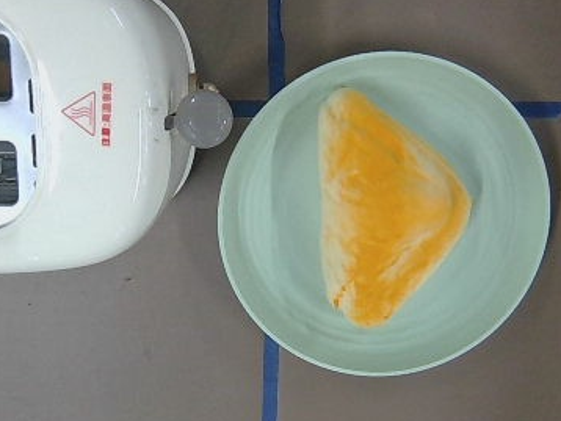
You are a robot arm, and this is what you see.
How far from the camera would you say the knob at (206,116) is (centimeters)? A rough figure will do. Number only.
31
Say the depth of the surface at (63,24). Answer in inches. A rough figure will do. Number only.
11
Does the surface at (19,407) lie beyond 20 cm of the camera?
yes
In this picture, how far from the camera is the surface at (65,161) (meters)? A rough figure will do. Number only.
0.29
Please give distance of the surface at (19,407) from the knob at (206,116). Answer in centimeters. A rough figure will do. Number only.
28
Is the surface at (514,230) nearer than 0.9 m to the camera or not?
yes
